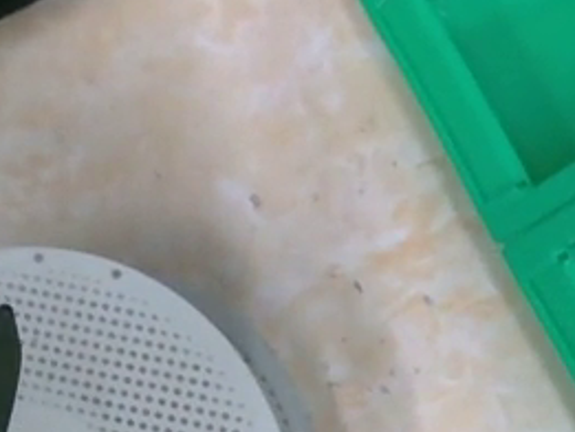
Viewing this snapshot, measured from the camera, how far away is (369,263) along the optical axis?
1.297ft

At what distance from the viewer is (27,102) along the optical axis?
43.1 cm

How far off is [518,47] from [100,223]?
194 mm

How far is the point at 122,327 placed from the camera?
1.114 ft

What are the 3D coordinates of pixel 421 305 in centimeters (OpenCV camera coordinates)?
(5.5, 3.6, 38.9)

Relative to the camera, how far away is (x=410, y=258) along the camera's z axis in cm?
39.3

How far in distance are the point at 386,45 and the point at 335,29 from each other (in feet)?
0.134

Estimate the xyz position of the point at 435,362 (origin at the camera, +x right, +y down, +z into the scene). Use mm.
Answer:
(60, 59, 385)

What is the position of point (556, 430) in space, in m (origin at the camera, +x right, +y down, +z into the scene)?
(0.106, 0.084, 0.373)

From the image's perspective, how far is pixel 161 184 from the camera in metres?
0.415

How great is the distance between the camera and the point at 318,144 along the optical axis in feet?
1.333

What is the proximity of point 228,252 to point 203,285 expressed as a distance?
0.017 meters

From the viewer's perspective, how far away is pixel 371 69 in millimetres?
407

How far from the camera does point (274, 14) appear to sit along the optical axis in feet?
1.372

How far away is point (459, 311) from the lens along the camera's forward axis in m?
0.386

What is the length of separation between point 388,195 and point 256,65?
3.22 inches

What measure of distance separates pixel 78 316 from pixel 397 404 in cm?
13.2
